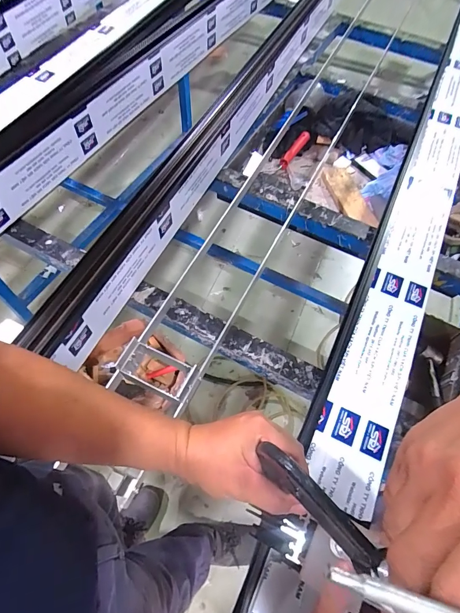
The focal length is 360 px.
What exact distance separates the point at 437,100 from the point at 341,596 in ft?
3.33

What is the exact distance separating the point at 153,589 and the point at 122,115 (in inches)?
37.89

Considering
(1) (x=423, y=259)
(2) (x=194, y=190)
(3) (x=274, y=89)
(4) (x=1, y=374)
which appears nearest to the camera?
(4) (x=1, y=374)

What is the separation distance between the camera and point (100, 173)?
2039mm

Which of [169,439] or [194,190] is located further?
[194,190]

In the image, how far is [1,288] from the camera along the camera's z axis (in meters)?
1.22

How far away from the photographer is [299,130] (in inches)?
38.35

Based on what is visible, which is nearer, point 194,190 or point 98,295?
point 98,295

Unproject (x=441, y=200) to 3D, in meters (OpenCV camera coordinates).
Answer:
(0.415, -0.208, 0.705)

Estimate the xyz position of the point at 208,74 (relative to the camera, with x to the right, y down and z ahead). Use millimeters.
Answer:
(-147, -1611, 2518)

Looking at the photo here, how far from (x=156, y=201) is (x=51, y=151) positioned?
0.26m

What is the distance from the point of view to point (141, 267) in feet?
2.02

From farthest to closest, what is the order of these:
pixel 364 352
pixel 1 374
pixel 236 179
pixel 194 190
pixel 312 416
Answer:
pixel 236 179, pixel 194 190, pixel 364 352, pixel 312 416, pixel 1 374

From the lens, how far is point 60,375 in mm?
334

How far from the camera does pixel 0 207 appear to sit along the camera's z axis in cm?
64.9

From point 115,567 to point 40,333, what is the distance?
339 mm

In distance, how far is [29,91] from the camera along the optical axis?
2.849 feet

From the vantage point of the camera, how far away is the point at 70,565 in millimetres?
335

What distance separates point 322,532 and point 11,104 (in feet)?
3.53

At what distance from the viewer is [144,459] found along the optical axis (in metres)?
0.35

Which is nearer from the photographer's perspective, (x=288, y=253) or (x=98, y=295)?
(x=98, y=295)

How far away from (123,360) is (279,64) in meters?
0.81

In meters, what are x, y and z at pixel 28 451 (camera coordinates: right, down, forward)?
(-0.184, 0.132, 0.324)
